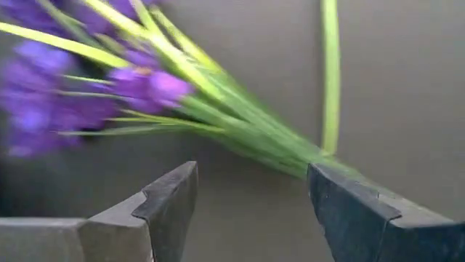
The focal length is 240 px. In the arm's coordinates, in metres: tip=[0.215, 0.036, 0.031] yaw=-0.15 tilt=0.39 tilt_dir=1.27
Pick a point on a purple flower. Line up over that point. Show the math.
Purple flower: at (138, 84)
Going straight down, the gripper lands at: (246, 166)
Offset right in the picture ≈ -0.056 m
Offset up in the picture ≈ 0.044 m
Picture right, in the arm's axes = (cos(yaw), sin(yaw)) = (cos(-0.15), sin(-0.15)) = (0.989, -0.149)
Picture up, in the arm's axes = (-sin(yaw), cos(yaw)) = (0.149, 0.989)
Move = offset right · picture right + offset up · picture up = -0.056 · (0.989, -0.149) + 0.044 · (0.149, 0.989) = (-0.049, 0.052) m
Goal = tip + move = (0.215, 0.036) + (-0.049, 0.052) = (0.166, 0.088) m
Length of the move = √((-0.049)² + 0.052²) = 0.071 m
Lined up before moving (within 0.02 m)? 0.071 ≥ 0.02, so no
